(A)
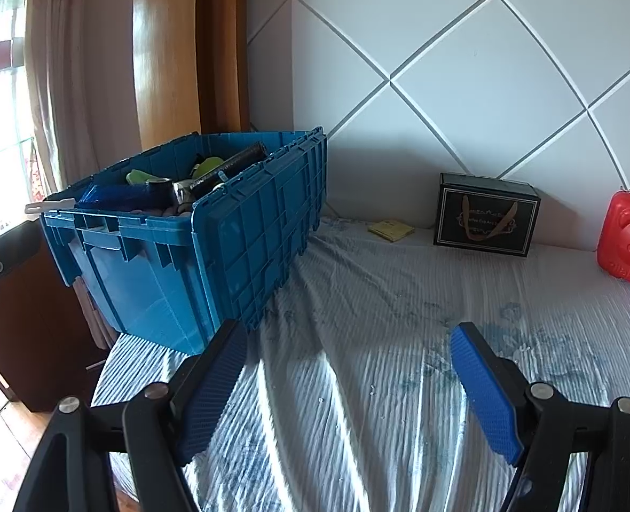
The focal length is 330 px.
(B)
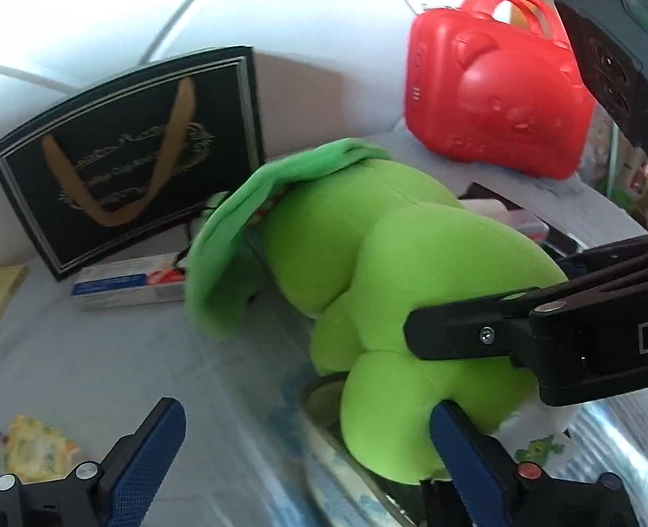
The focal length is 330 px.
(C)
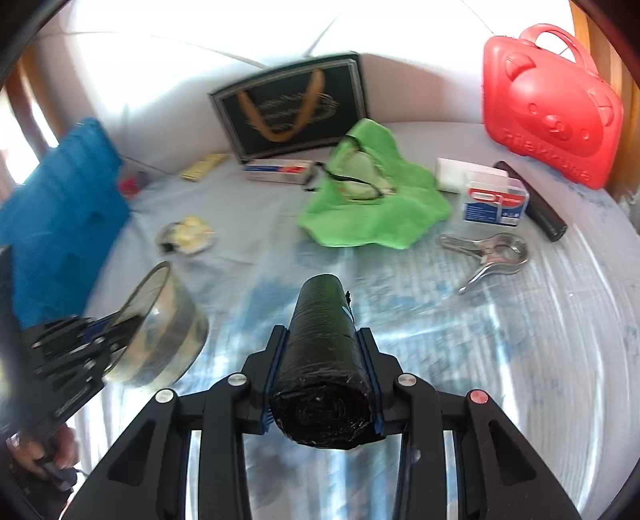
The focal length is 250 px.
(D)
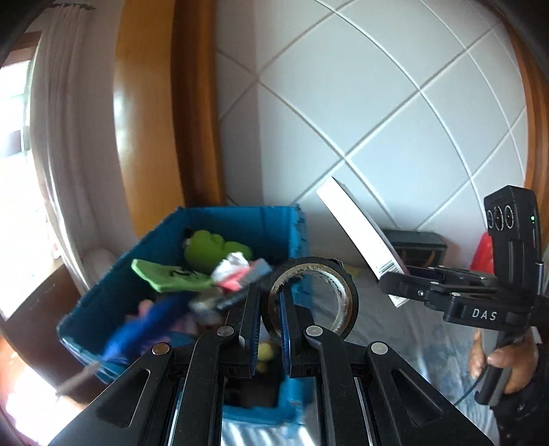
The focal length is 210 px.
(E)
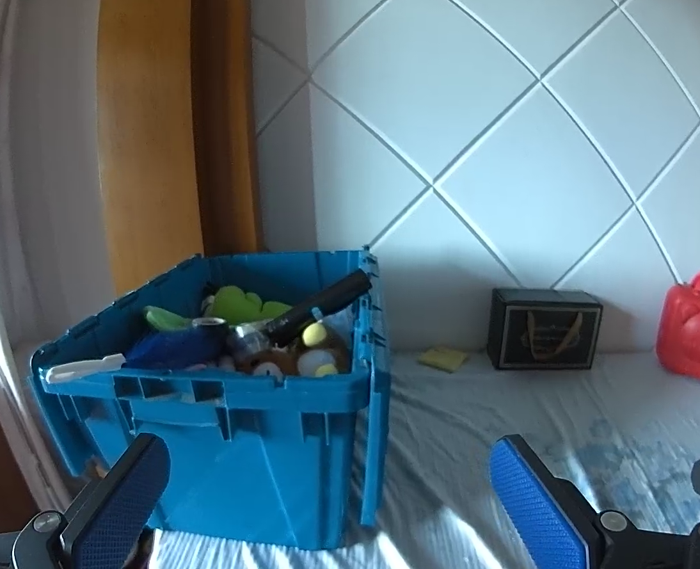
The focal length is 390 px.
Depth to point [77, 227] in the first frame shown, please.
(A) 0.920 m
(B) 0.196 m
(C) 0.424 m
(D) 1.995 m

(C) 0.424 m

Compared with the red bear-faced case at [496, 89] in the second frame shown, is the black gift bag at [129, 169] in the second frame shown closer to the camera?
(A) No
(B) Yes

(B) Yes

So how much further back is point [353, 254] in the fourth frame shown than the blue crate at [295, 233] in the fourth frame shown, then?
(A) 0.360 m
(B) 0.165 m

(A) 0.360 m

